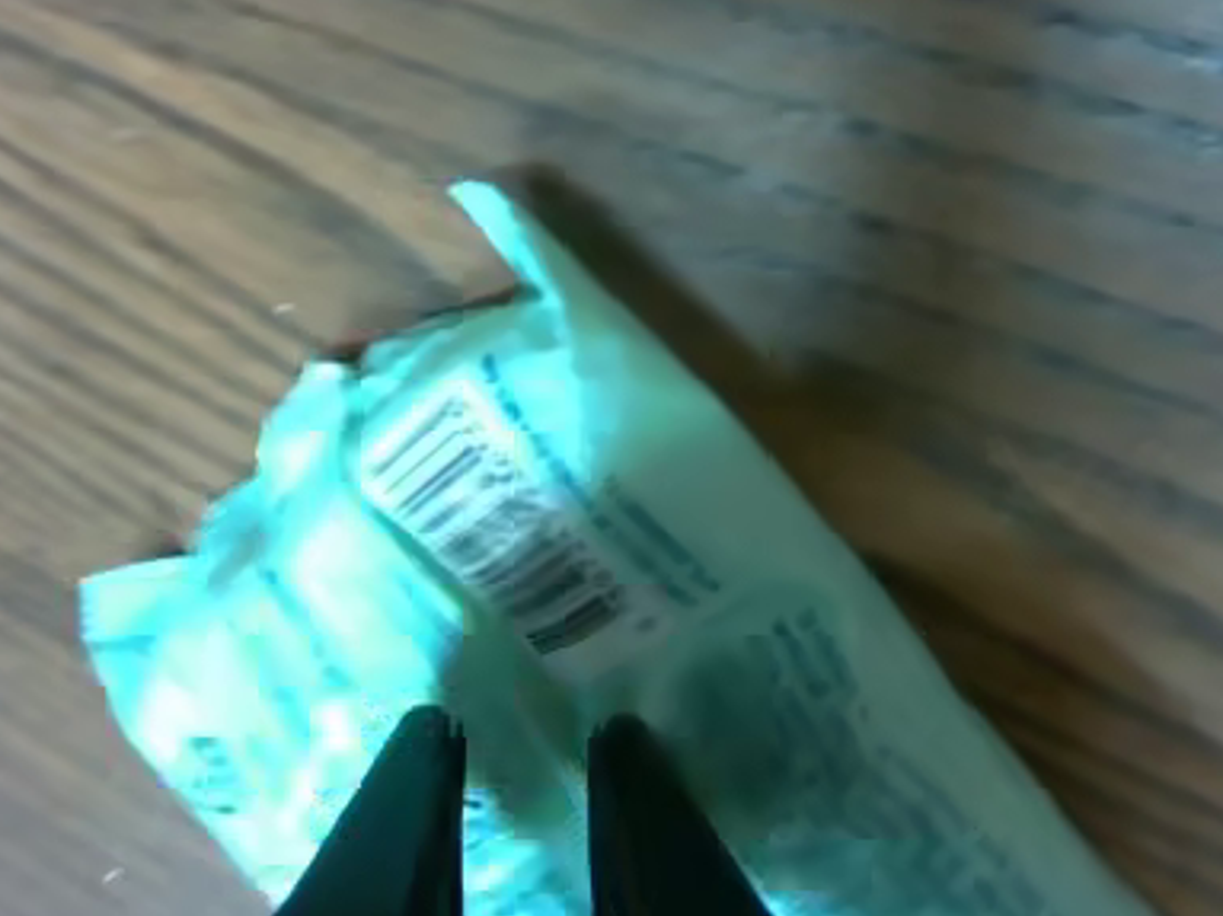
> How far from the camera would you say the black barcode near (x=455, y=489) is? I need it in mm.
Around 93 millimeters.
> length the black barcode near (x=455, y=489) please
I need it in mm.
Around 25 millimeters.
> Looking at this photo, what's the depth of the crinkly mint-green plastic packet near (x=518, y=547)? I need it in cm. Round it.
Around 9 centimeters.
